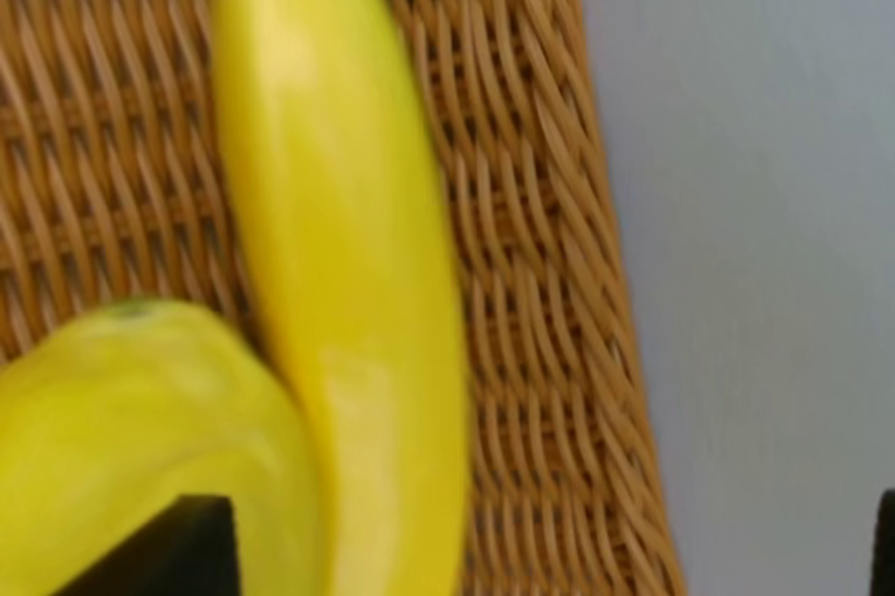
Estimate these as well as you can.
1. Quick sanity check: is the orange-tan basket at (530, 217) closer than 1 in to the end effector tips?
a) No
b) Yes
a
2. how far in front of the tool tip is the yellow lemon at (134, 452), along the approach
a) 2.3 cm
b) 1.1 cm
a
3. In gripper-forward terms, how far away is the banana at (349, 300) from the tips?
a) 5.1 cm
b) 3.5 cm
a
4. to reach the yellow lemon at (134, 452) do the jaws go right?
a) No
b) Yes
a
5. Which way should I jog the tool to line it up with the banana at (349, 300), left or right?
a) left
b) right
a
